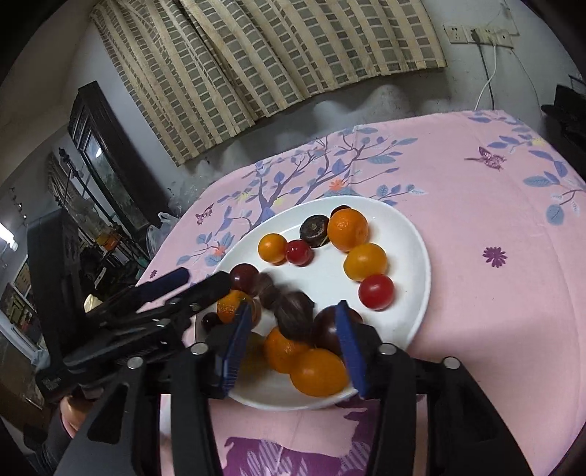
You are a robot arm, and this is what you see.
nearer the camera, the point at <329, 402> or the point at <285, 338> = point at <329, 402>
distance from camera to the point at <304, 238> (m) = 0.275
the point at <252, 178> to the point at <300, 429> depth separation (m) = 0.400
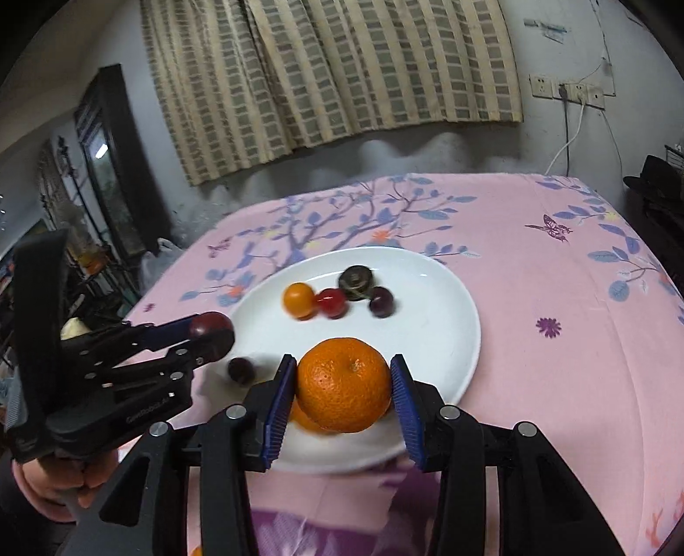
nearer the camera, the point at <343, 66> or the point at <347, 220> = point at <347, 220>
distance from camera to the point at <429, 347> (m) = 0.218
